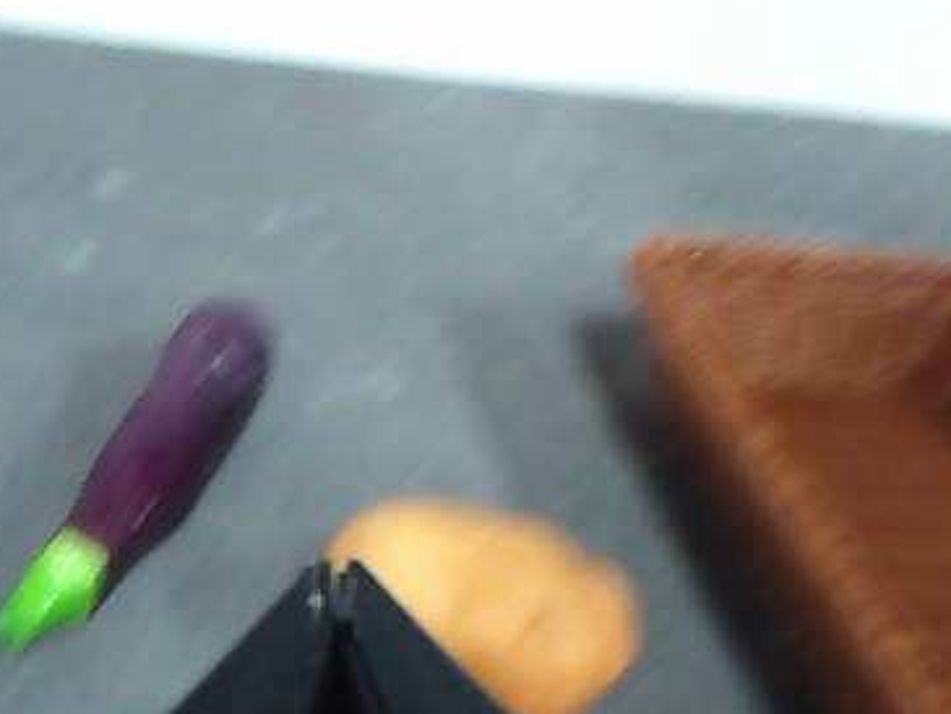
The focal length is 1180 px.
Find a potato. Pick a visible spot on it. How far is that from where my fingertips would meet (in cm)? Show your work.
Where the fingertips would meet: at (334, 600), depth ≈ 13.3 cm
Potato: at (501, 608), depth ≈ 32.1 cm
Ahead = object depth - fingertip depth = 32.1 - 13.3 = 18.8 cm
Right of the fingertips ≈ 4.5 cm
Down from the fingertips ≈ 4.0 cm
Straight-line distance = √(ahead² + right² + down²) = √(18.8² + 4.5² + 4.0²) = 19.7 cm
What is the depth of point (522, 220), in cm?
64.8
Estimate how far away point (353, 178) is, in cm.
65.1
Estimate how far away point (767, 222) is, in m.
0.706
